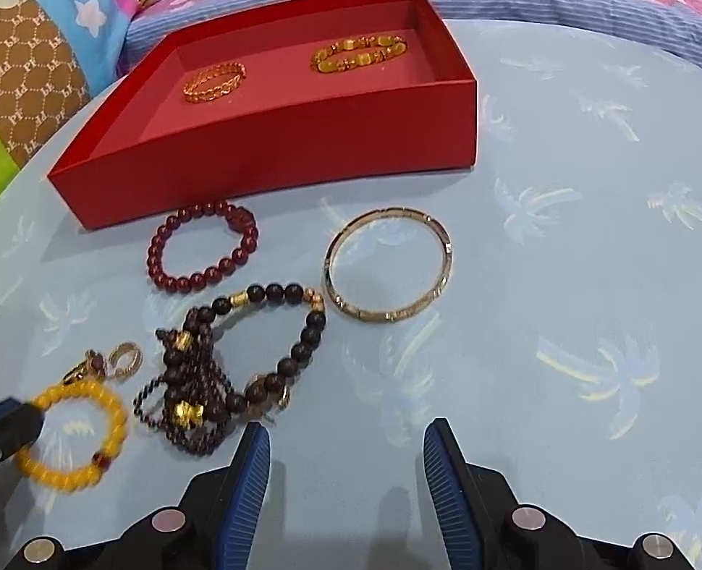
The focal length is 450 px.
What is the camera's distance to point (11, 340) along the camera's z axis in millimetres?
209

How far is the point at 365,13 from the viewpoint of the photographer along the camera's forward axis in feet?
1.186

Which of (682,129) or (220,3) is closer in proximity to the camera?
(682,129)

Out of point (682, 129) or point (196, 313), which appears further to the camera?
point (682, 129)

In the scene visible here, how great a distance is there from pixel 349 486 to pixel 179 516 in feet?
0.250

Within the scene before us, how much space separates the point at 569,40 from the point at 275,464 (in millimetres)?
407

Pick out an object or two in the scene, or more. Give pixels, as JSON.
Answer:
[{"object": "dark bead strands", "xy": [235, 374]}, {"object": "dark red bead bracelet", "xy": [203, 247]}, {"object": "gold bangle", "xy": [388, 267]}]

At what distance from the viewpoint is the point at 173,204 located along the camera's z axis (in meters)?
0.241

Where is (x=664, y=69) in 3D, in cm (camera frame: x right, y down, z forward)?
(27.6, -19.9, 29.1)

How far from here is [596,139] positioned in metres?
0.231

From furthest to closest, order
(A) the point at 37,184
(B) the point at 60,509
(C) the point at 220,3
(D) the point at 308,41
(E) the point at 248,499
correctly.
(C) the point at 220,3 → (D) the point at 308,41 → (A) the point at 37,184 → (B) the point at 60,509 → (E) the point at 248,499

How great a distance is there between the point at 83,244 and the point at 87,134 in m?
0.079

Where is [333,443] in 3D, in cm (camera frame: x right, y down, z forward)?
(-0.6, 5.4, 14.8)

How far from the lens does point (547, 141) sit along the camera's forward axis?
0.766 ft

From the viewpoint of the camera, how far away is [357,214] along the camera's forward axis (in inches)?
8.53

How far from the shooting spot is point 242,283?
7.93 inches

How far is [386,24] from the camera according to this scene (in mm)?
369

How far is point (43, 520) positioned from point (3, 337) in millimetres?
129
